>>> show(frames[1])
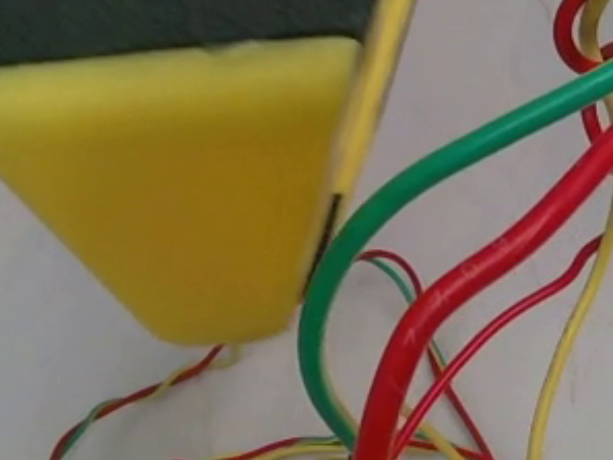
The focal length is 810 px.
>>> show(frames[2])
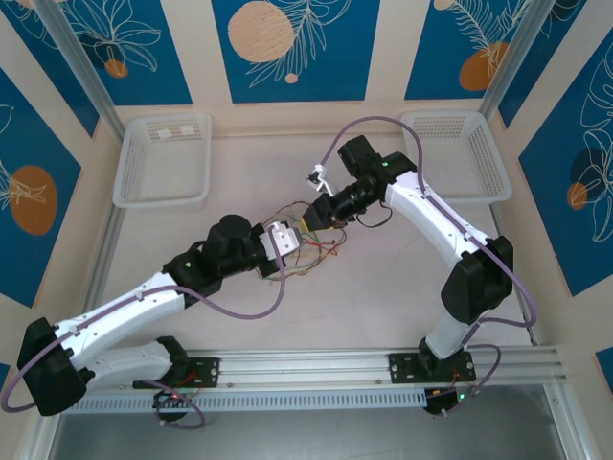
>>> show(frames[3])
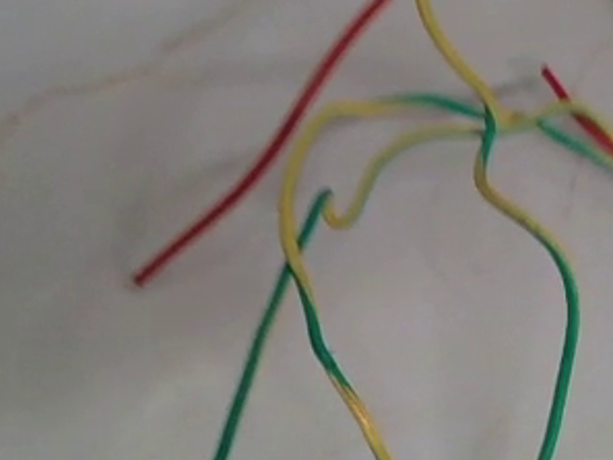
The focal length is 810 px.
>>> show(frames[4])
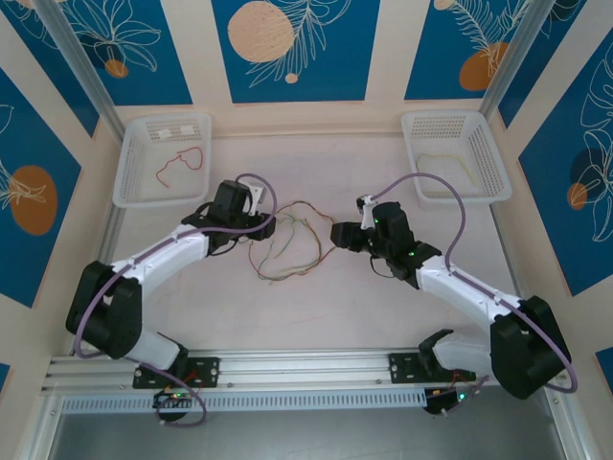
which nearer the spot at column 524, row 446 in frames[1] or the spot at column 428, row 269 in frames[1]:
the spot at column 524, row 446 in frames[1]
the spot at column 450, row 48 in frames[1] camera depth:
45 centimetres
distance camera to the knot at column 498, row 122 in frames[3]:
23 centimetres
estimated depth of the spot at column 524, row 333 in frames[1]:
34 centimetres
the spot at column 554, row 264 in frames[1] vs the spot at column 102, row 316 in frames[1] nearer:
the spot at column 554, row 264 in frames[1]
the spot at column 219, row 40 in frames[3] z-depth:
23 centimetres
